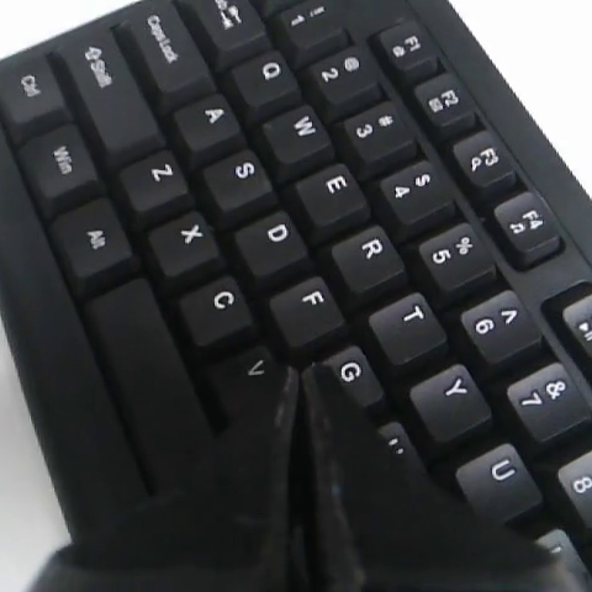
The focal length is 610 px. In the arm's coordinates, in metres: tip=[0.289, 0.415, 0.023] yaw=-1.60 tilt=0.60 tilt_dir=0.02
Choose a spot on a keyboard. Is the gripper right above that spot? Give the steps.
Keyboard: pixel (225, 191)
Where the gripper would land: (299, 440)
Offset right in the picture ≈ -0.020 m
Offset up in the picture ≈ 0.059 m
Picture right, in the arm's axes = (cos(yaw), sin(yaw)) = (cos(-1.60), sin(-1.60)) = (-0.029, -1.000)
Picture up, in the arm's axes = (-sin(yaw), cos(yaw)) = (1.000, -0.029)
Move = offset right × picture right + offset up × picture up = -0.020 × (-0.029, -1.000) + 0.059 × (1.000, -0.029) = (0.060, 0.018) m
Goal = tip + move = (0.289, 0.415) + (0.060, 0.018) = (0.349, 0.433) m
Length of the move = √(0.060² + 0.018²) = 0.063 m
Lined up (within 0.02 m)? 0.063 ≥ 0.02, so no
